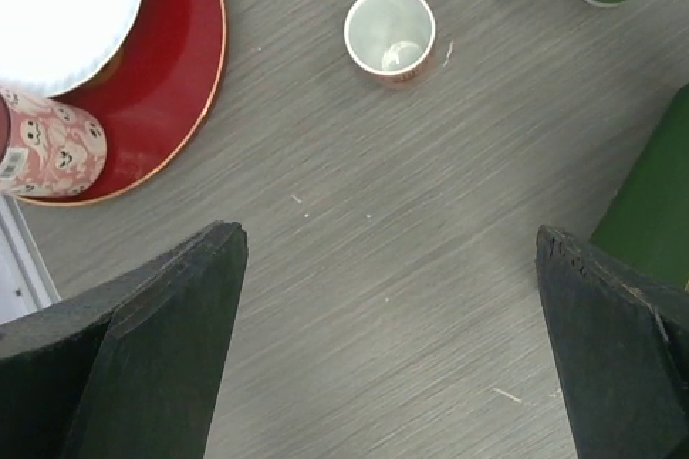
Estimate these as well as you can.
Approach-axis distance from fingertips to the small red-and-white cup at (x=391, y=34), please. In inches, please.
12.2 in
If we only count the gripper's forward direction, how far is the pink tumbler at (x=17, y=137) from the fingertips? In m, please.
0.202 m
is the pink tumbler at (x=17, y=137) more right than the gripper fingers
no
